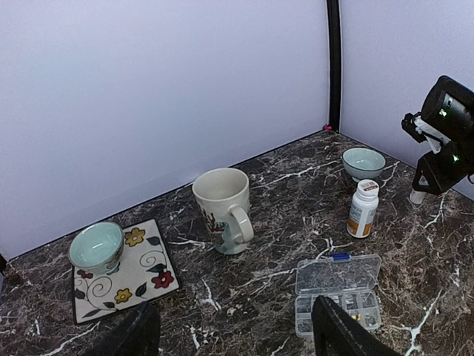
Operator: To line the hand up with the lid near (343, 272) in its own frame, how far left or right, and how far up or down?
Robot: right 16.6 centimeters and down 18.0 centimeters
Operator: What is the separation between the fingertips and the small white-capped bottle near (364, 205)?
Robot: 37.9 centimeters
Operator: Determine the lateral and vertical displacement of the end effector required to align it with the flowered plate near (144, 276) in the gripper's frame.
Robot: left 16.2 centimeters and down 24.6 centimeters
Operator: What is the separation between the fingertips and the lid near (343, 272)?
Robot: 31.2 centimeters
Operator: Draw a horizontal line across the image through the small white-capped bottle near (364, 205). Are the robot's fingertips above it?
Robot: no
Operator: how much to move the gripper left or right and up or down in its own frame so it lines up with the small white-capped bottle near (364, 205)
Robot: right 22.6 centimeters and down 11.5 centimeters
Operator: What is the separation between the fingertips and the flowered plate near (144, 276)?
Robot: 38.6 centimeters
